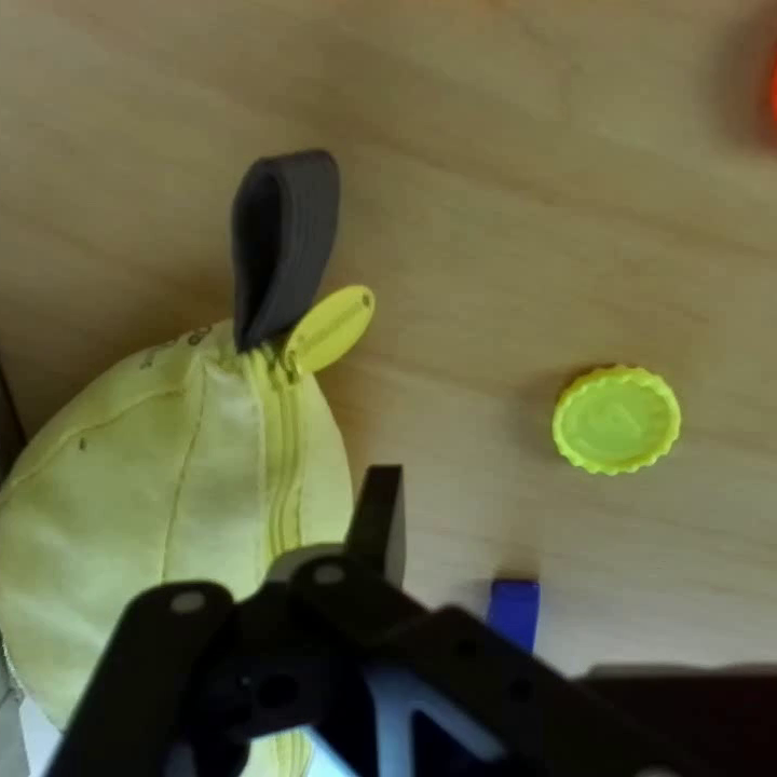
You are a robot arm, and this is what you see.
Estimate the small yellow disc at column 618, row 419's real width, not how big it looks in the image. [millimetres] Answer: 32
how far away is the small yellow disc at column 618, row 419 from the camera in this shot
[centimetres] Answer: 20.1
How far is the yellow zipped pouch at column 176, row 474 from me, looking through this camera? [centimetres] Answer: 17.1
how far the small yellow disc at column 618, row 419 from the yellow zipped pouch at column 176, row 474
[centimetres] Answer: 10.6
